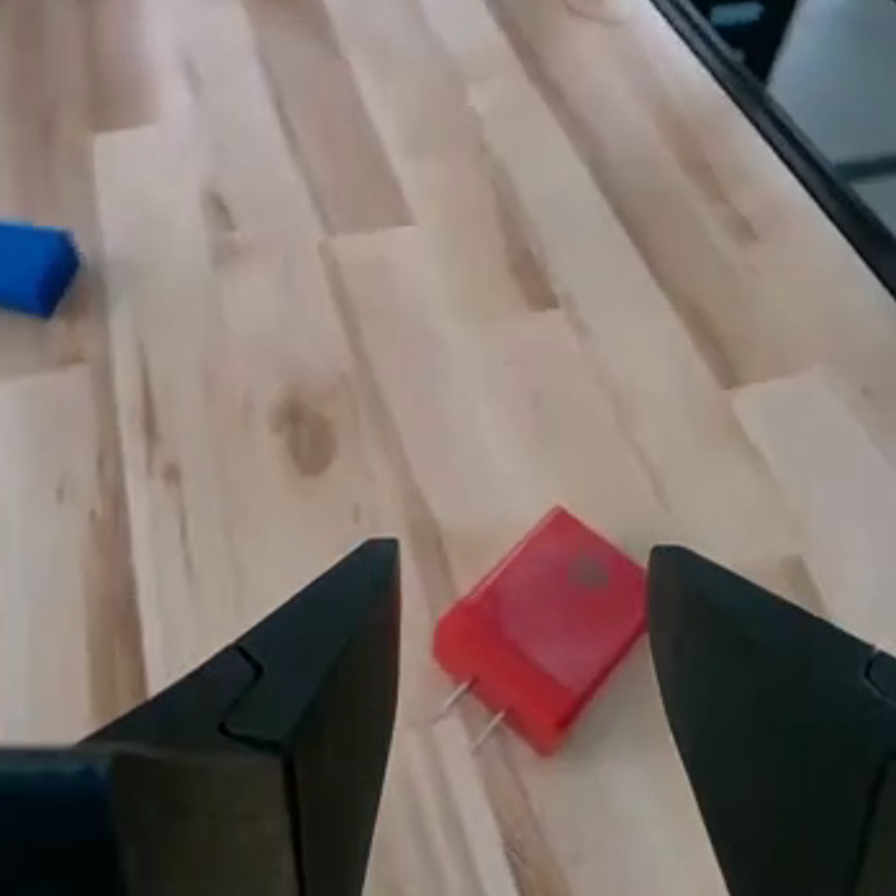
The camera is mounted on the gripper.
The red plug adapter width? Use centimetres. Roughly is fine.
In reality, the red plug adapter is 6 cm wide.
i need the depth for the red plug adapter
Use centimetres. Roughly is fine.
The red plug adapter is at a depth of 23 cm.
